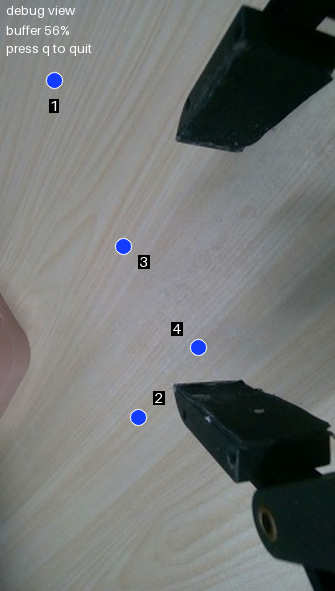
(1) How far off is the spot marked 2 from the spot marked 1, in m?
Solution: ~0.230 m
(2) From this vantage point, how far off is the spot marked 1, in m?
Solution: ~0.208 m
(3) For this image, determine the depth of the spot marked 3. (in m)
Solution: ~0.176 m
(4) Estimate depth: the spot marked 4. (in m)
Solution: ~0.150 m
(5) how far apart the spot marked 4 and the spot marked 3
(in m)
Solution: ~0.073 m
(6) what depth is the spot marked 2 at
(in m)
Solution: ~0.171 m
